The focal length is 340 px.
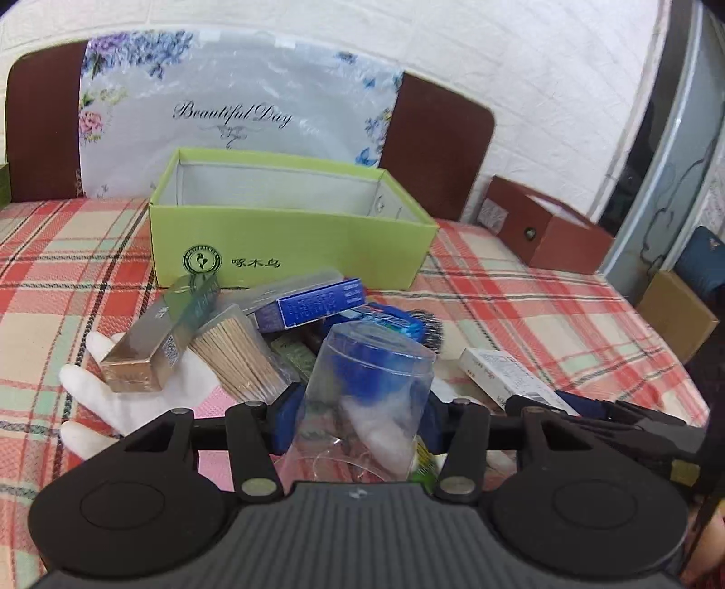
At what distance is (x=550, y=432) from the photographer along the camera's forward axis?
8.2 centimetres

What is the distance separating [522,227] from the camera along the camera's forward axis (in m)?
0.551

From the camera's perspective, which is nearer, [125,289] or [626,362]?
[125,289]

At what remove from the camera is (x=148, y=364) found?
6.00 inches

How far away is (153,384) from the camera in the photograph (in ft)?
0.517

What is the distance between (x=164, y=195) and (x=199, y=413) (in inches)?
8.16

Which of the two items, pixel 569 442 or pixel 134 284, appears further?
pixel 134 284

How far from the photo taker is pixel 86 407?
0.536ft

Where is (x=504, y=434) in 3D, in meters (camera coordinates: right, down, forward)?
(0.044, 0.038, 0.088)

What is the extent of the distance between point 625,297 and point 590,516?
1.578 meters

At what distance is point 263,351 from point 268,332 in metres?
0.017

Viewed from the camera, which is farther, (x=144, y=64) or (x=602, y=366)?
(x=602, y=366)

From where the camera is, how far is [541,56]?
454 millimetres

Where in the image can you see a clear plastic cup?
(367, 385)

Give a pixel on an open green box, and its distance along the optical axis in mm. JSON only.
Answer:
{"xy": [290, 239], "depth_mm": 291}

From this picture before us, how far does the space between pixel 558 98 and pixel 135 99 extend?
2.575 feet

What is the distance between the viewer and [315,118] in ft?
1.429

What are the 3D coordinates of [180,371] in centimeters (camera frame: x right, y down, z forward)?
(-10.9, 4.0, 18.5)

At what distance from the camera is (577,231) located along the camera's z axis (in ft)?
1.731
